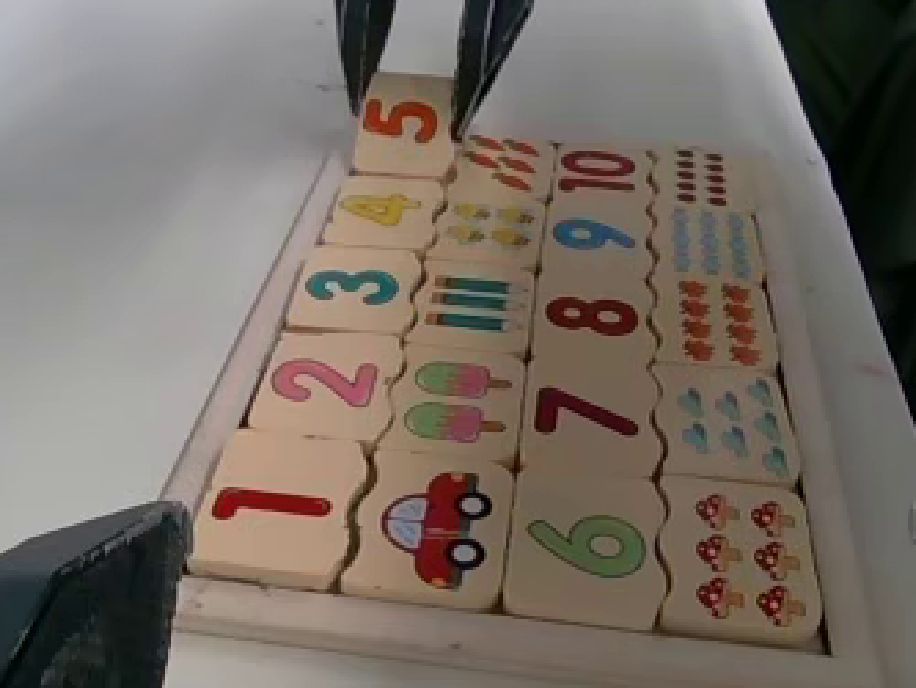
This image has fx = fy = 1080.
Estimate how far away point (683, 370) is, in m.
0.240
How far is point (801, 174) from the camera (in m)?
0.328
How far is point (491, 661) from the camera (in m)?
0.179
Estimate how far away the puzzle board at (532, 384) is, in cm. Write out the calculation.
Actual size ≈ 13.0 cm
Endpoints: (237, 347), (826, 422)
Size in pixels = √((826 - 237)² + (422 - 347)²) = 594 px
Depth = focal length × actual size / size in pixels = 1080 × 13.0 / 594 = 23.6 cm
